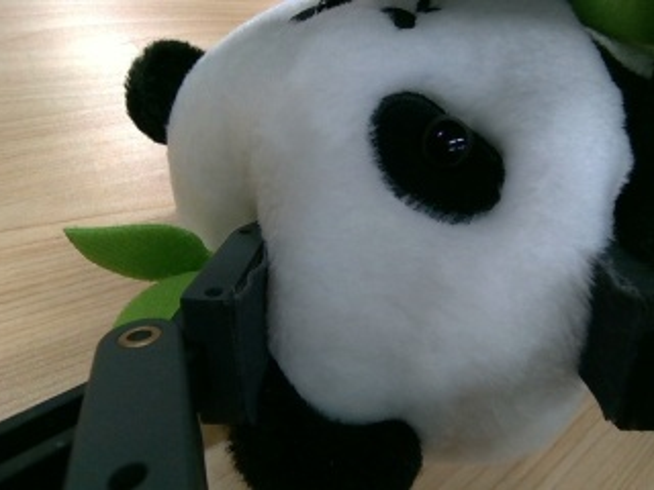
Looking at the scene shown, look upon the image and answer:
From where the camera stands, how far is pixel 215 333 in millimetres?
72

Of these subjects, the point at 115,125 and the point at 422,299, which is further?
the point at 115,125

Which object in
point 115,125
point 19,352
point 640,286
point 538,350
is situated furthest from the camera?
point 115,125

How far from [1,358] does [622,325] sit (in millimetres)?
154

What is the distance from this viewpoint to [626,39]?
0.284 ft

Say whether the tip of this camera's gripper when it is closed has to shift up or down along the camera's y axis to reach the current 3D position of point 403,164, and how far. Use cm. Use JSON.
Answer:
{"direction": "up", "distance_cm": 1.8}

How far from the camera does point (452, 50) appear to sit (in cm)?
8.8

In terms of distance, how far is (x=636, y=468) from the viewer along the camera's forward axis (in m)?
0.15

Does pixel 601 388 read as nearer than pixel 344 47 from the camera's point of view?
Yes

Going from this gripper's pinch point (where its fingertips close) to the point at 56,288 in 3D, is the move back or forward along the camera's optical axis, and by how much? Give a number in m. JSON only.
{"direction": "forward", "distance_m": 0.039}

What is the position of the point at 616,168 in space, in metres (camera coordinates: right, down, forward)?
(0.058, -0.015, 0.084)

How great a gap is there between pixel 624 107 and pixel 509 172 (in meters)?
0.03

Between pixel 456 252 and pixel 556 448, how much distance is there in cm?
10.7

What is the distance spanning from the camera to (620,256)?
7.9 centimetres

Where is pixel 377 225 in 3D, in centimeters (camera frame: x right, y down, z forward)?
(1.0, -0.4, 8.7)

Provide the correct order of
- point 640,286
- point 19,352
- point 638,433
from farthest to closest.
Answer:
point 638,433, point 19,352, point 640,286

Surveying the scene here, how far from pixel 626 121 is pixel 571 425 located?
0.381 ft

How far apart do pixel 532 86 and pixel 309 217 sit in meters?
0.05

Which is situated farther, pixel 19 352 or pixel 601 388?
pixel 19 352

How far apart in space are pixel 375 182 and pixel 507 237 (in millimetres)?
28

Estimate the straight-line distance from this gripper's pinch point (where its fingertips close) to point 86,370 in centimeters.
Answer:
9.8

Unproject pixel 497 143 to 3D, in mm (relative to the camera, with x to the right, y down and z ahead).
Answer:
(34, -20, 86)

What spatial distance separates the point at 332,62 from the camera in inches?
3.61

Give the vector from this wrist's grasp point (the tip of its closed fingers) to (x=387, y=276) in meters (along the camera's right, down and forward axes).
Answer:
(-0.008, 0.004, -0.024)

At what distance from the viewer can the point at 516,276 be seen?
0.08m

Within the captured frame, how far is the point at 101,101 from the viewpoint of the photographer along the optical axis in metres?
0.21

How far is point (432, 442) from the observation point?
3.61 inches
